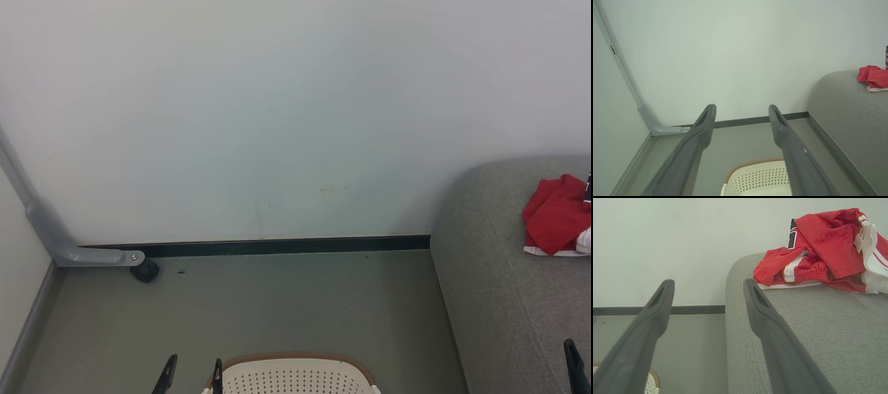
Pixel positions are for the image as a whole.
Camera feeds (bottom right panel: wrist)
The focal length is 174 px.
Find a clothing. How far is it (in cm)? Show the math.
Location: (832, 251)
Opposite edges: (834, 287), (839, 210)
Size in pixels = √((839 − 834)² + (287 − 210)²) = 77 px
Real size ≈ 15.6 cm
Depth = focal length × real size / size in pixels = 174 × 15.6 / 77 = 35.3 cm
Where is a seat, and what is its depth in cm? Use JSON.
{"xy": [843, 330], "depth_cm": 28.2}
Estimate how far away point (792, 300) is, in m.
0.356
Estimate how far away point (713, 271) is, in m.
0.713
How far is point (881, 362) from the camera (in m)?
0.233
